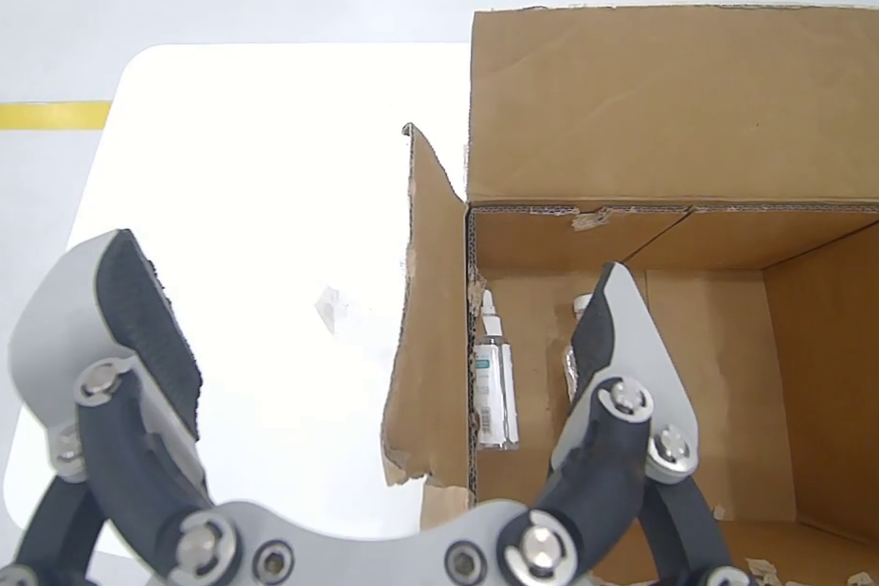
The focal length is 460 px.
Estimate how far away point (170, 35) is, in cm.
139.5
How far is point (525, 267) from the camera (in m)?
0.454
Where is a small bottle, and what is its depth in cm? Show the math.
Position in the image: (494, 384)
Endpoints: (487, 289), (497, 448)
Apparent span = sqrt((497 - 487)^2 + (448 - 289)^2) = 159 px
Actual span: about 14.5 cm
Distance from the camera = focal length * actual span / apparent span = 460 * 14.5 / 159 = 41.9 cm
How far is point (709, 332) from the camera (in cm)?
41.6
